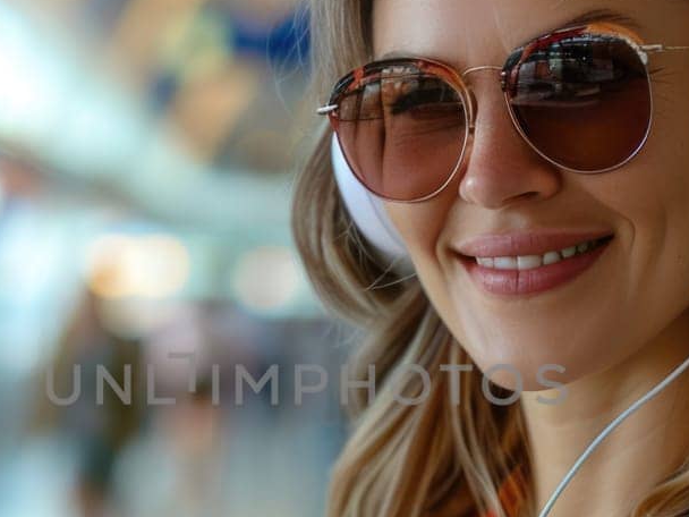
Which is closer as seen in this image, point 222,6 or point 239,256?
point 222,6

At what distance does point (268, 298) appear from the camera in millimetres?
17579

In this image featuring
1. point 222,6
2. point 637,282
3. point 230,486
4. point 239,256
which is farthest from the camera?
point 239,256

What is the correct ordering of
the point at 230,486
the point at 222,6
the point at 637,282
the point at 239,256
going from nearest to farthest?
the point at 637,282, the point at 222,6, the point at 230,486, the point at 239,256

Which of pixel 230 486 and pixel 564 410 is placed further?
pixel 230 486

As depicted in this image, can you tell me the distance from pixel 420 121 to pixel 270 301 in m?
15.7

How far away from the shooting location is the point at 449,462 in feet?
5.44

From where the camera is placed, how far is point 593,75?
4.16 feet

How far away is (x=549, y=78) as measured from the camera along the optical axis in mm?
1272

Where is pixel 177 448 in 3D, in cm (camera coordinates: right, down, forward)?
(-142, 161, 1230)

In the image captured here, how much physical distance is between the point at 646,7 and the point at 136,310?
31.2 metres

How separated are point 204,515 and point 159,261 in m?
8.28

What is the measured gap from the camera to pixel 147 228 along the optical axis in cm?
3144

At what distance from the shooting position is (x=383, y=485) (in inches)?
64.5

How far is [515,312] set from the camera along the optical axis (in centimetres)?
131

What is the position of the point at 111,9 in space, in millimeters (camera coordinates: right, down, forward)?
(-4337, -4603, 27580)

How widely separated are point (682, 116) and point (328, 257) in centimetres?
50

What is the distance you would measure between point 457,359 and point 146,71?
1143 inches

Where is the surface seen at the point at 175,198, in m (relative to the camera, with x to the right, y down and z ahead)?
(-4.03, -1.40, 34.88)

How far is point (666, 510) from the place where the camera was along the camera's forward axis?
1.29m

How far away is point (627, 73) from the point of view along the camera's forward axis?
128 cm

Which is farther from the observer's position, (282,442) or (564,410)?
(282,442)

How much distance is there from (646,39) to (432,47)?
0.19 meters
